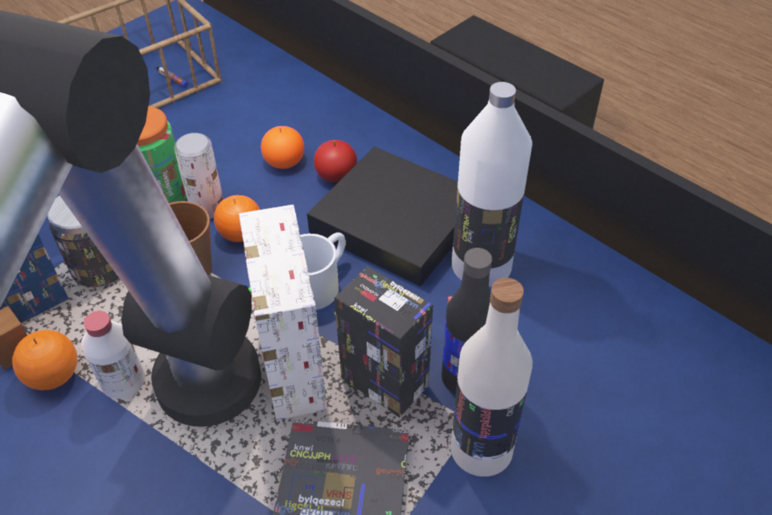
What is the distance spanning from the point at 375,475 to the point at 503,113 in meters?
0.453

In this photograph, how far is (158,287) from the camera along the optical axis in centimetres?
81.4

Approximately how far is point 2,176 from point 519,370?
51.0 centimetres

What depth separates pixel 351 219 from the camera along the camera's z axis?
119.3 cm

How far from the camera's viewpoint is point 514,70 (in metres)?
2.151

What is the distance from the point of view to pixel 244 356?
1.038 metres

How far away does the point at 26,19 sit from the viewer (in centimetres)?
60.5

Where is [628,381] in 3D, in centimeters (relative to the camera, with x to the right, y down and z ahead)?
(31.5, 16.0, 105.1)

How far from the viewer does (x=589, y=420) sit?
1013mm

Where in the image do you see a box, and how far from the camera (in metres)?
(383, 339), 0.918 metres

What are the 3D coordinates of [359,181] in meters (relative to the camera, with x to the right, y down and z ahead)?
(-0.041, -0.117, 1.247)

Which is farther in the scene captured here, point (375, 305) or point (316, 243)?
point (316, 243)

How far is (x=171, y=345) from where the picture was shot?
2.983ft

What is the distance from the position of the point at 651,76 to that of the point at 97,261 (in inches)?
80.84

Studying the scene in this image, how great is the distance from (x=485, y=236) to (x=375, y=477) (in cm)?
34.7

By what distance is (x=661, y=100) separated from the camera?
254.5cm

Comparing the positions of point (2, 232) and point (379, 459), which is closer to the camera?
point (2, 232)

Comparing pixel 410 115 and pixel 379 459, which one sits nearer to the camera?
pixel 379 459

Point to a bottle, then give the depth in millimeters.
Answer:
(111,356), 975 millimeters
